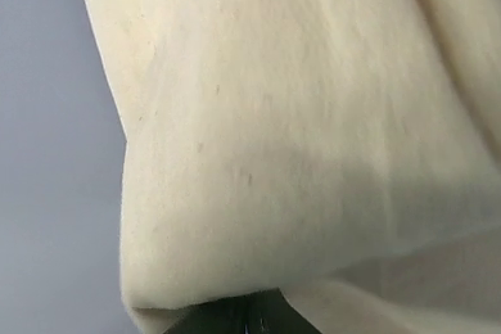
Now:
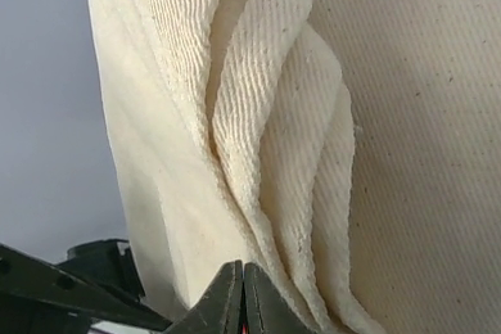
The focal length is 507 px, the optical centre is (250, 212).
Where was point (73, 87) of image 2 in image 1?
[112, 179]
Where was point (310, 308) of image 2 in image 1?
moved
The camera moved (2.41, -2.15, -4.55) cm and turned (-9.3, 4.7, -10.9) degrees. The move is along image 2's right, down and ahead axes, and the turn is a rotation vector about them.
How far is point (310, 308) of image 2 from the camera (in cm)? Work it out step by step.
Match in image 1: it moved, so can't triangulate
Estimated depth ≈ 10.2 cm
